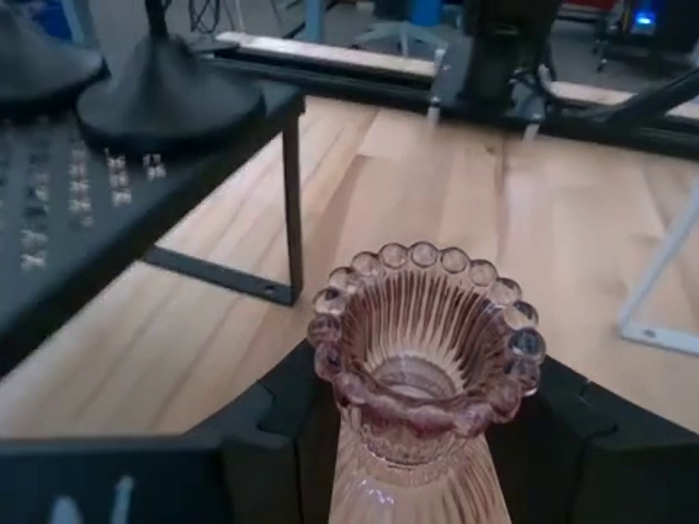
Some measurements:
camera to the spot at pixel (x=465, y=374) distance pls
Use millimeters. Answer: about 95 mm
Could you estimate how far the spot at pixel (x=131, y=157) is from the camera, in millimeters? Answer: about 166 mm
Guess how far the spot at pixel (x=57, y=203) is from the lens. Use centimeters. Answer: about 14.5 cm
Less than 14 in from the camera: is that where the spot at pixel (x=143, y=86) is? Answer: yes
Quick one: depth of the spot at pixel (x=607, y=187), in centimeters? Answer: about 43.7 cm
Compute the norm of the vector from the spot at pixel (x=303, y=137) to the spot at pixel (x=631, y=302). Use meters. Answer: about 0.334 m
